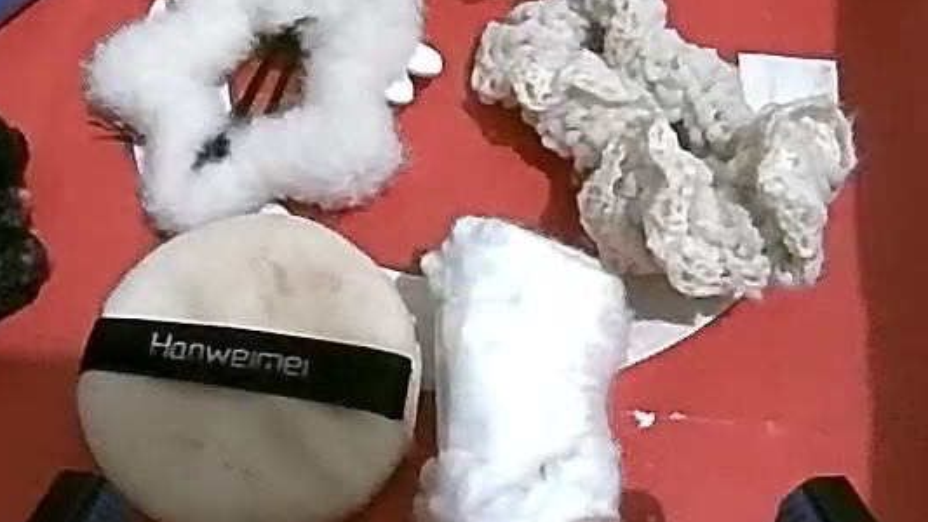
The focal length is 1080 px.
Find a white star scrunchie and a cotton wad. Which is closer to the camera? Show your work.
White star scrunchie: pixel (263, 93), depth ≈ 19.4 cm
Cotton wad: pixel (514, 392), depth ≈ 14.9 cm
Depths: 14.9 < 19.4
Answer: cotton wad
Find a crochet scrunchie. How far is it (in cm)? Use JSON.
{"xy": [660, 131], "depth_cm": 15.6}
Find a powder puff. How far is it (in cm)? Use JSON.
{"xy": [253, 392], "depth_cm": 15.7}
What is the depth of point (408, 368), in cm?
15.8
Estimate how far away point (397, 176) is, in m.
0.191
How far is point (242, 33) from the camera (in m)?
0.194
